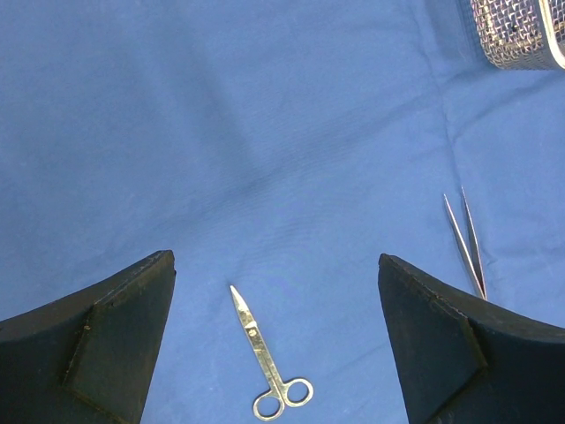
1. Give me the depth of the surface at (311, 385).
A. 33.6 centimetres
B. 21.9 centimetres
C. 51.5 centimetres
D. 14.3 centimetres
A. 33.6 centimetres
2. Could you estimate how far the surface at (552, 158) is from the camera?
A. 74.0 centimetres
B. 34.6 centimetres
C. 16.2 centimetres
B. 34.6 centimetres
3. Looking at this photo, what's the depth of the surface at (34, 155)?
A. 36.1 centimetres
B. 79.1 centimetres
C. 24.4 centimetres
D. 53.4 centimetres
C. 24.4 centimetres
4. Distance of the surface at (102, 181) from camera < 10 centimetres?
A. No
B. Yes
A. No
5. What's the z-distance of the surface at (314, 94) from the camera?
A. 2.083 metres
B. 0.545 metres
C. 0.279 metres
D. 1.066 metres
C. 0.279 metres
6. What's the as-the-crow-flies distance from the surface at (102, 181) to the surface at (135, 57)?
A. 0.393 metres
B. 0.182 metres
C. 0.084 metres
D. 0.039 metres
C. 0.084 metres
